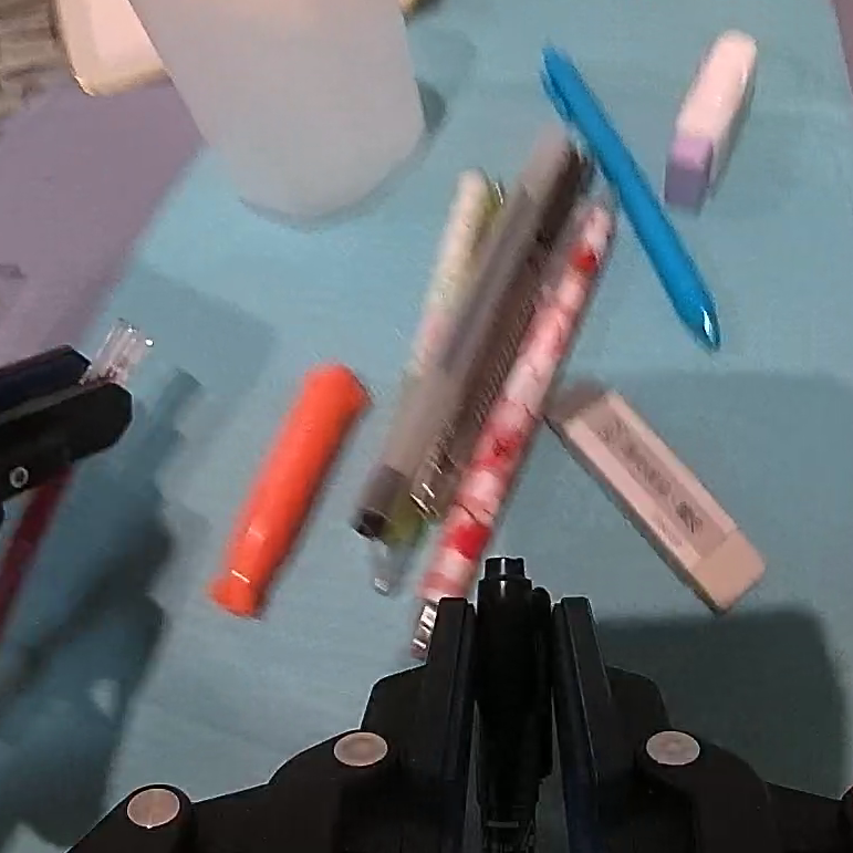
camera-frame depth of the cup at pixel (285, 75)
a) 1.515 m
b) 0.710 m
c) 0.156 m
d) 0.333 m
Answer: c
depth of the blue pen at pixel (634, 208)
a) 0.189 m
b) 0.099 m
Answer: a
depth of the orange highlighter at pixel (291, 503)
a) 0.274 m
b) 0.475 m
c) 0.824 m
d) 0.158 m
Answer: d
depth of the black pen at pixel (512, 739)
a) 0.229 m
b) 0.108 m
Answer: b
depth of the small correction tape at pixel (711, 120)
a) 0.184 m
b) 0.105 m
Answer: a
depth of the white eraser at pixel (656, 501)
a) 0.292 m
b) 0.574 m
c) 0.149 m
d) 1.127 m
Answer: c
